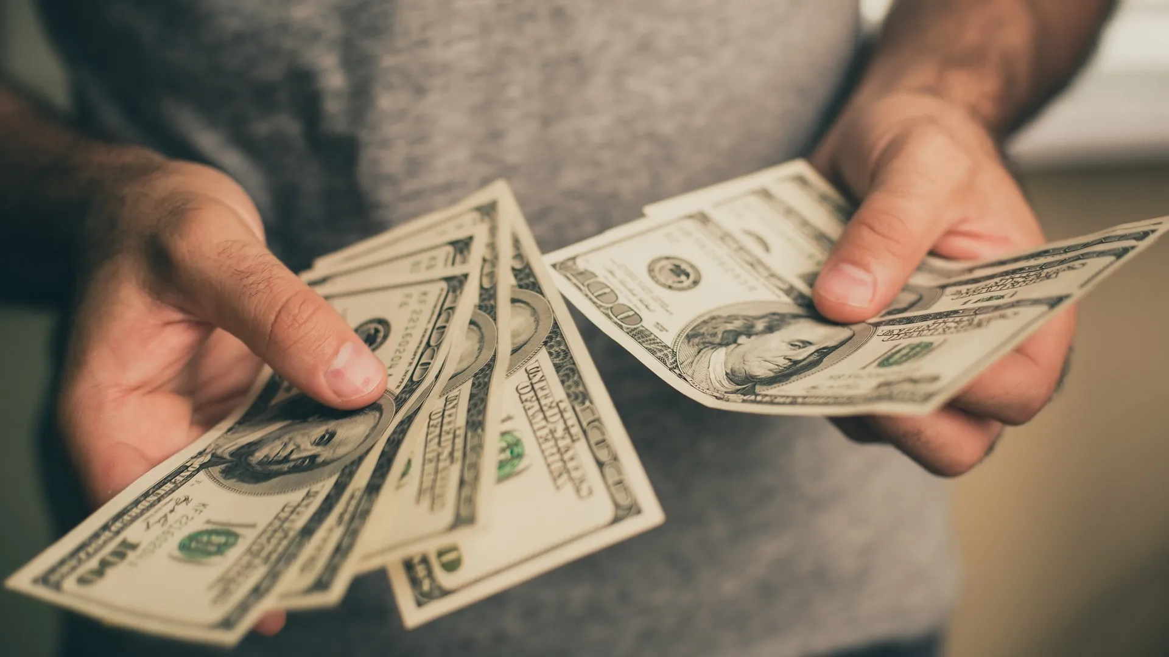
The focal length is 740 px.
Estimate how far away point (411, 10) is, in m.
0.212
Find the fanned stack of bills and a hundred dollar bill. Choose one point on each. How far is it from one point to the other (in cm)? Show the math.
Fanned stack of bills: at (381, 457), depth: about 16.5 cm
Hundred dollar bill: at (775, 332), depth: about 19.6 cm
Difference in the image plane: about 10.0 cm
Depth difference = 19.6 - 16.5 = 3.1 cm
Total distance = sqrt(difference in the image plane^2 + depth difference^2) = sqrt(10.0^2 + 3.1^2) = 10.5 cm
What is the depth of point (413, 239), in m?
0.225
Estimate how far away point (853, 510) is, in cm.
25.4
